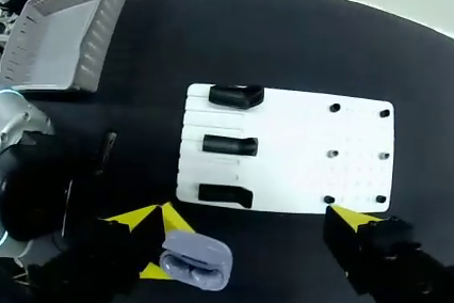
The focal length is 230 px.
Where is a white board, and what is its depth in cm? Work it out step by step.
Location: (291, 174)
Edges: (281, 211), (292, 90)
Apparent span = sqrt((292 - 281)^2 + (211 - 90)^2) = 121 px
Real span: about 15.8 cm
Distance = focal length * real span / apparent span = 230 * 15.8 / 121 = 30.0 cm
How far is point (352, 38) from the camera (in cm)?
30.8
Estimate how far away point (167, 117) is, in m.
0.297
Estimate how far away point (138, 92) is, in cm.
30.4
